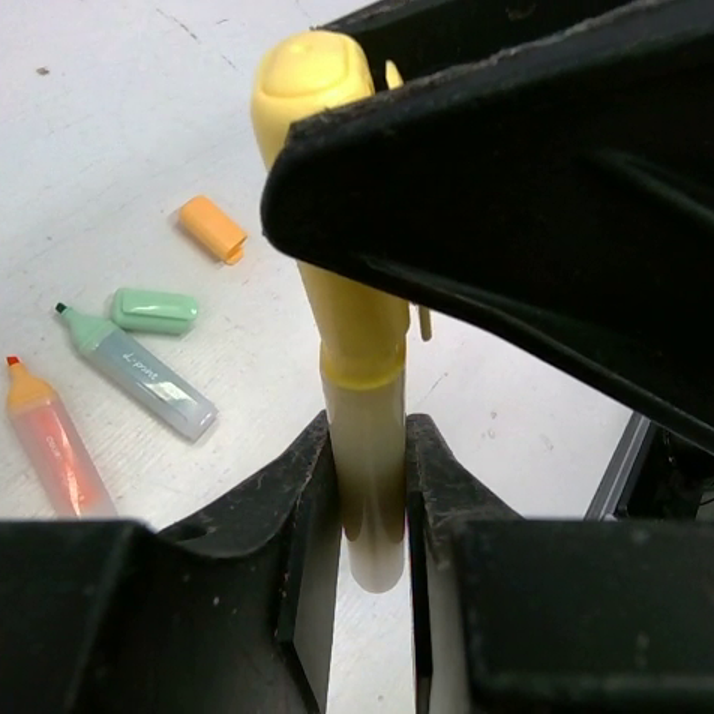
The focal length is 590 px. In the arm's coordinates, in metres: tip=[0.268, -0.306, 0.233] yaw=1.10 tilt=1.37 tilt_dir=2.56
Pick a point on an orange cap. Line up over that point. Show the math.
Orange cap: at (204, 219)
Where the gripper would land: (205, 543)
Offset right in the picture ≈ -0.033 m
Offset up in the picture ≈ 0.188 m
Picture right, in the arm's axes = (cos(yaw), sin(yaw)) = (cos(1.10), sin(1.10)) = (0.454, 0.891)
Picture up, in the arm's axes = (-sin(yaw), cos(yaw)) = (-0.891, 0.454)
Move = offset right × picture right + offset up × picture up = -0.033 × (0.454, 0.891) + 0.188 × (-0.891, 0.454) = (-0.182, 0.056) m
New position = tip + move = (0.268, -0.306) + (-0.182, 0.056) = (0.086, -0.250) m
Distance to move = √((-0.182)² + 0.056²) = 0.190 m
Already lined up (within 0.02 m)? 0.190 ≥ 0.02, so no
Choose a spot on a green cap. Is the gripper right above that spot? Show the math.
Green cap: at (158, 312)
Where the gripper would land: (205, 543)
Offset right in the picture ≈ -0.049 m
Offset up in the picture ≈ 0.120 m
Picture right, in the arm's axes = (cos(yaw), sin(yaw)) = (cos(1.10), sin(1.10)) = (0.454, 0.891)
Picture up, in the arm's axes = (-sin(yaw), cos(yaw)) = (-0.891, 0.454)
Move = offset right × picture right + offset up × picture up = -0.049 × (0.454, 0.891) + 0.120 × (-0.891, 0.454) = (-0.129, 0.011) m
New position = tip + move = (0.268, -0.306) + (-0.129, 0.011) = (0.139, -0.295) m
Distance to move = √((-0.129)² + 0.011²) = 0.129 m
Lined up (within 0.02 m)? 0.129 ≥ 0.02, so no
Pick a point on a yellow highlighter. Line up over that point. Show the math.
Yellow highlighter: at (317, 69)
Where the gripper would land: (205, 543)
Offset right in the picture ≈ -0.049 m (as if seen from straight overhead; perspective puts the point's pixel right of the landing spot)
Offset up in the picture ≈ 0.006 m
Picture right, in the arm's axes = (cos(yaw), sin(yaw)) = (cos(1.10), sin(1.10)) = (0.454, 0.891)
Picture up, in the arm's axes = (-sin(yaw), cos(yaw)) = (-0.891, 0.454)
Move = offset right × picture right + offset up × picture up = -0.049 × (0.454, 0.891) + 0.006 × (-0.891, 0.454) = (-0.028, -0.041) m
New position = tip + move = (0.268, -0.306) + (-0.028, -0.041) = (0.240, -0.347) m
Distance to move = √((-0.028)² + (-0.041)²) = 0.050 m
Already lined up (within 0.02 m)? 0.050 ≥ 0.02, so no
